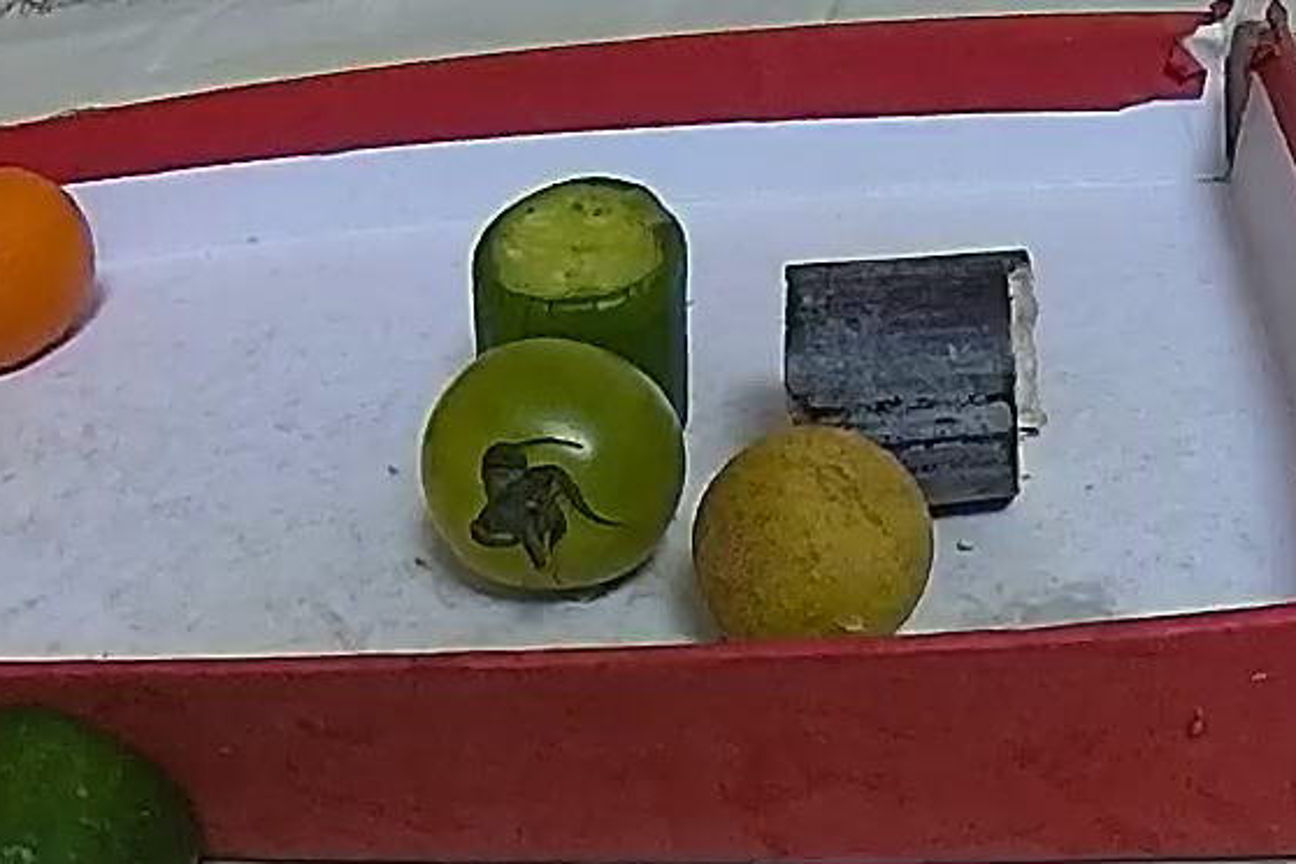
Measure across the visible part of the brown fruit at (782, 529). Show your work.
Physical span ≈ 2.9 cm
Edges: (693, 533), (935, 524)
Apparent span = √((935 − 693)² + (533 − 524)²) = 242 px
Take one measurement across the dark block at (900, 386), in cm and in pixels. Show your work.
Physical span ≈ 3.2 cm
Edges: (783, 389), (1032, 383)
Apparent span = √((1032 − 783)² + (389 − 383)²) = 249 px
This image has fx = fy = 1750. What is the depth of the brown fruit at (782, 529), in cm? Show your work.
Depth = focal length × physical span / apparent span = 1750 × 2.9 / 242 = 21.0 cm
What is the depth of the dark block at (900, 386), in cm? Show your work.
Depth = focal length × physical span / apparent span = 1750 × 3.2 / 249 = 22.5 cm
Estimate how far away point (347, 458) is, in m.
0.266
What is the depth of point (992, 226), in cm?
30.9
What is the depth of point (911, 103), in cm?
32.0
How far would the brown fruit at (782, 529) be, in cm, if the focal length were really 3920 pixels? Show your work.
Depth = focal length × physical span / apparent span = 3920 × 2.9 / 242 = 47.0 cm
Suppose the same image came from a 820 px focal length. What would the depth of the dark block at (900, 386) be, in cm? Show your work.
Depth = focal length × physical span / apparent span = 820 × 3.2 / 249 = 10.5 cm
